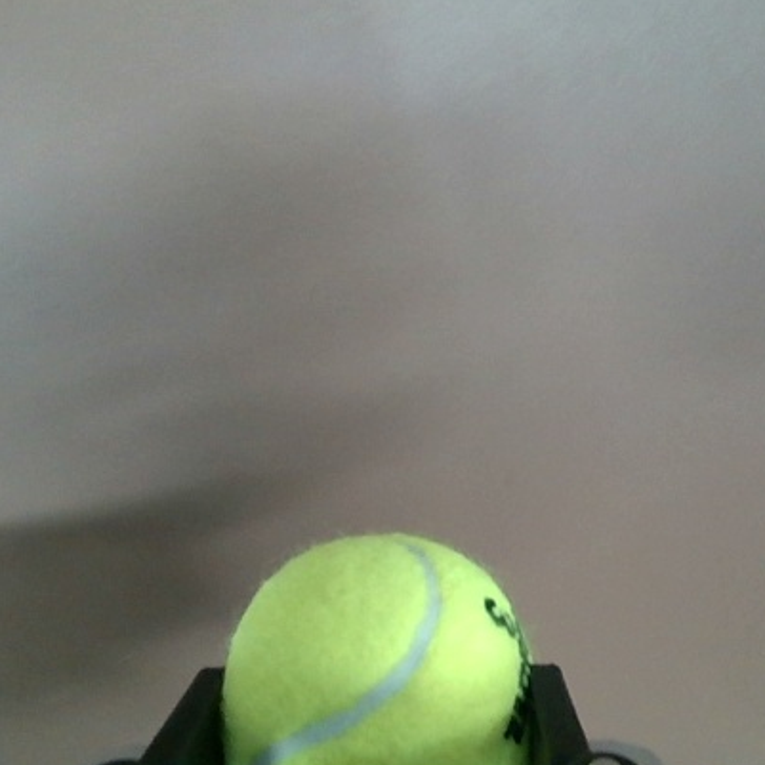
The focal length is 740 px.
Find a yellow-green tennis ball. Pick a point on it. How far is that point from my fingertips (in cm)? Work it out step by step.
Where the fingertips would meet: at (379, 695), depth ≈ 16.4 cm
Yellow-green tennis ball: at (378, 662), depth ≈ 12.3 cm
Forward = object depth − fingertip depth = 12.3 − 16.4 = -4.1 cm
Right of the fingertips ≈ 0.3 cm
Down from the fingertips ≈ -2.0 cm
Total distance = √(forward² + right² + down²) = √((-4.1)² + 0.3² + (-2.0)²) = 4.6 cm
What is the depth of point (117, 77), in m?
0.291
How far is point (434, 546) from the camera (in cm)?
15.0
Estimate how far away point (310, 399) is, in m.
0.352
